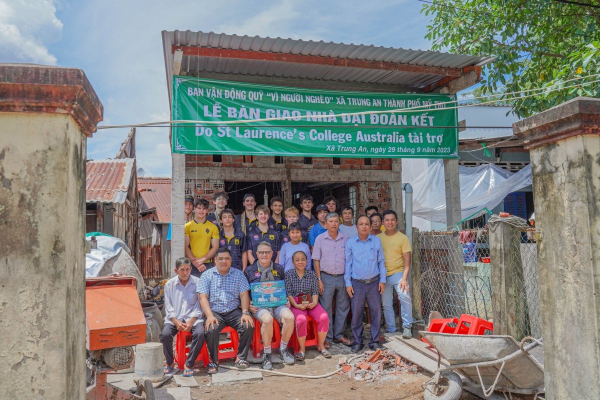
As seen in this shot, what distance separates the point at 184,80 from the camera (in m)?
6.48

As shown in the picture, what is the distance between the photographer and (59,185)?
242cm

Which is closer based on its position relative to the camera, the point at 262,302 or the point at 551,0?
the point at 262,302

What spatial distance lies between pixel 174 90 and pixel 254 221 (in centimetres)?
213

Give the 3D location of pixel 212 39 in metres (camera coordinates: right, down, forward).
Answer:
(-1.12, -2.06, 5.95)

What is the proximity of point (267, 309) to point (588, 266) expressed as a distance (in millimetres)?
3980

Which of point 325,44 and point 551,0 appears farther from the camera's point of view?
point 551,0

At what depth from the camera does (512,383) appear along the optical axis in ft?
13.4

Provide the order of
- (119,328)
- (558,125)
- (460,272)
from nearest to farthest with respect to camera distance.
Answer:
(558,125), (119,328), (460,272)

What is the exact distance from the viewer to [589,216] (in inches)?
110

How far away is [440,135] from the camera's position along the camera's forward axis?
7535 mm

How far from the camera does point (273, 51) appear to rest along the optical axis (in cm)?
638

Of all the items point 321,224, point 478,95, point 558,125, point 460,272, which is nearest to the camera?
point 558,125

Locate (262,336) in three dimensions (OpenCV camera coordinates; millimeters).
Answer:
(-471, 1708, 5805)

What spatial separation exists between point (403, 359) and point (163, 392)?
111 inches

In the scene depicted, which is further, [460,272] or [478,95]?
[478,95]

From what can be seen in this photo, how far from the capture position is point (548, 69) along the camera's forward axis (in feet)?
27.7

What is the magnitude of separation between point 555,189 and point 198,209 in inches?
181

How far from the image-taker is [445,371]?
4.39 metres

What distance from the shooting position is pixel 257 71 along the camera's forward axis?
7.31 metres

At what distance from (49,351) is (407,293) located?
4.80m

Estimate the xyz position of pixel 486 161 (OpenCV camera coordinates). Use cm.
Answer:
(533, -111, 1330)

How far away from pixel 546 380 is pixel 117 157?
705 inches
